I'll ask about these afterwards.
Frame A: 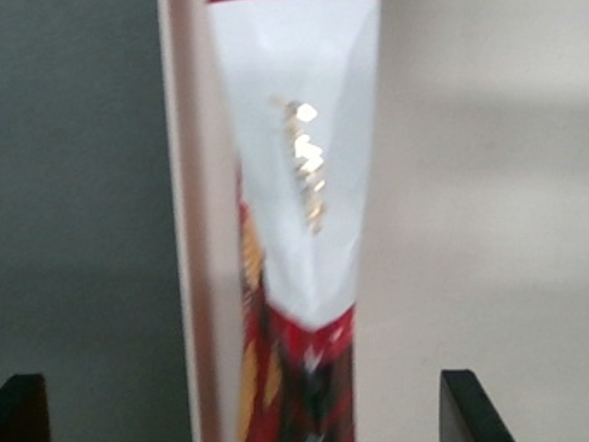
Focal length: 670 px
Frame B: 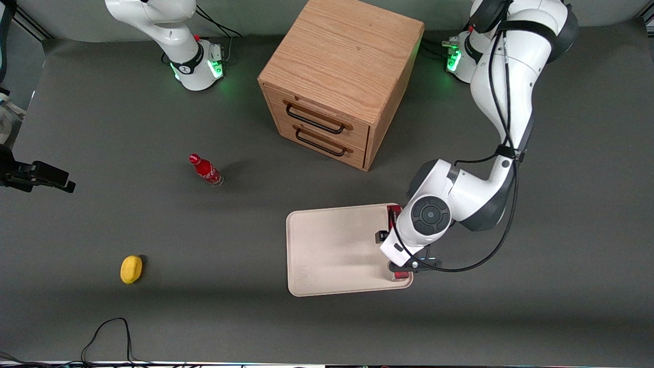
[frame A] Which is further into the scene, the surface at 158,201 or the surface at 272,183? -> surface at 158,201
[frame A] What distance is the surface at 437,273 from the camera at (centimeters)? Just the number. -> 26.9
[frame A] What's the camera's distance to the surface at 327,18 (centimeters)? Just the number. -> 12.9
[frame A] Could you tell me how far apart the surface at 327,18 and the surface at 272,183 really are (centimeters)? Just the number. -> 3.6
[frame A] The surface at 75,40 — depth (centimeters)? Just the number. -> 24.4
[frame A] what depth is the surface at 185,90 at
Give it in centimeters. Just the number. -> 24.9
